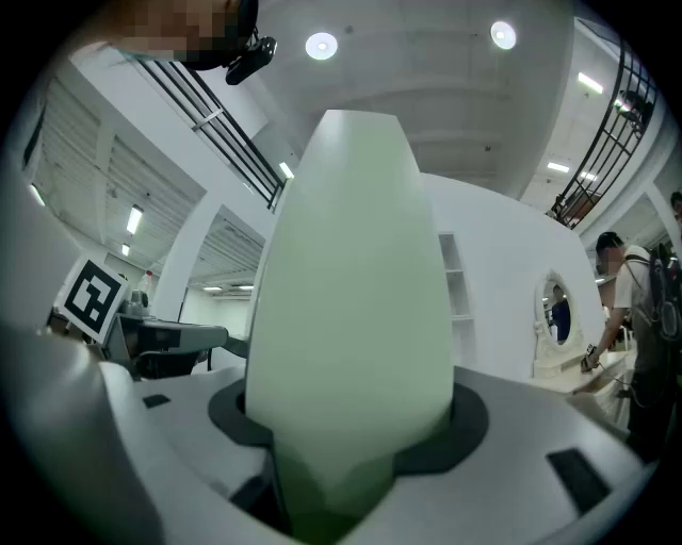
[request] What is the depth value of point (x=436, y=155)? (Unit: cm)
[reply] 345.6 cm.
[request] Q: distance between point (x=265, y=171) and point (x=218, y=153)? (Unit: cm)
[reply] 90.4 cm.
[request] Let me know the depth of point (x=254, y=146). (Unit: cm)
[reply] 210.4 cm.
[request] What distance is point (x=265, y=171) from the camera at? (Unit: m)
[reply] 2.493 m.
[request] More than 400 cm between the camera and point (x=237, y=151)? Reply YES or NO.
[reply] NO.
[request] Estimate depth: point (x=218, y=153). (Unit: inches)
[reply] 66.9 in.
